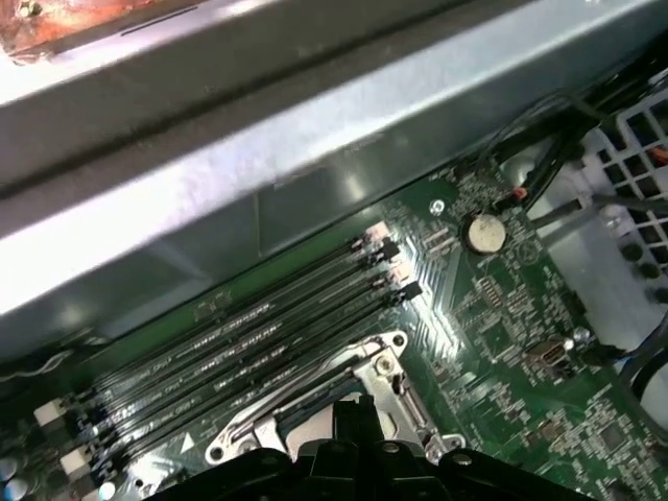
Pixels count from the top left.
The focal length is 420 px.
[request] What is the depth value of the cover located at x=366, y=365?
(1) 4 cm (2) 7 cm (3) 11 cm (4) 19 cm
[reply] (4)
[request] is the camera less than 9 cm away from the spot at pixel x=650, y=73
(1) No (2) Yes
[reply] (1)
[request] What's the distance from my viewpoint to the spot at pixel x=231, y=452?
(1) 10 cm (2) 18 cm (3) 31 cm (4) 54 cm
[reply] (2)
[request] Which one is farther, camera-wise: the spot at pixel x=553, y=92 or the spot at pixel x=537, y=299?
(1) the spot at pixel x=537, y=299 (2) the spot at pixel x=553, y=92
[reply] (1)
[request] Compute the depth difference, the spot at pixel x=652, y=290 minus the spot at pixel x=292, y=303.
(1) 2 cm (2) 5 cm (3) 10 cm (4) 3 cm
[reply] (2)
[request] At what distance from the camera does the spot at pixel x=404, y=331 appear?
(1) 20 cm (2) 42 cm
[reply] (1)
[request] Measure the straight-line distance from the spot at pixel x=537, y=299 to the cover located at x=366, y=365.
(1) 2 cm (2) 20 cm (3) 10 cm (4) 5 cm
[reply] (3)
